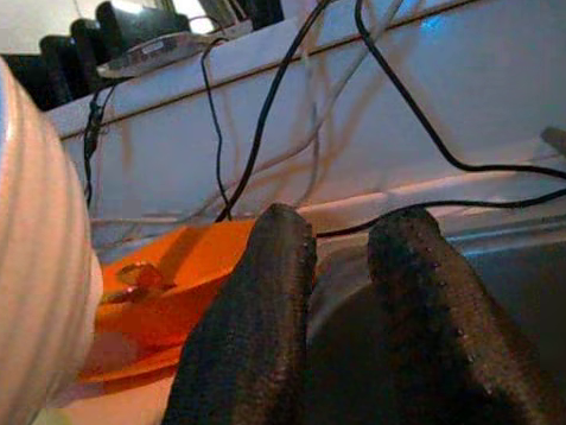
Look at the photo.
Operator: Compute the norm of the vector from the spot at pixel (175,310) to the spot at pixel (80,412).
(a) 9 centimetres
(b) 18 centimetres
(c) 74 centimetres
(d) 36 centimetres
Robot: a
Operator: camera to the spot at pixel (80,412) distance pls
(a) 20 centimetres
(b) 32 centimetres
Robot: b
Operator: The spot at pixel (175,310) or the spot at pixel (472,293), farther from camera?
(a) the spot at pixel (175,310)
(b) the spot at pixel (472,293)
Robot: a
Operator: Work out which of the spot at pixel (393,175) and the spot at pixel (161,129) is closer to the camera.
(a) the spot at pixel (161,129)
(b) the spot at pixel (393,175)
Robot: b
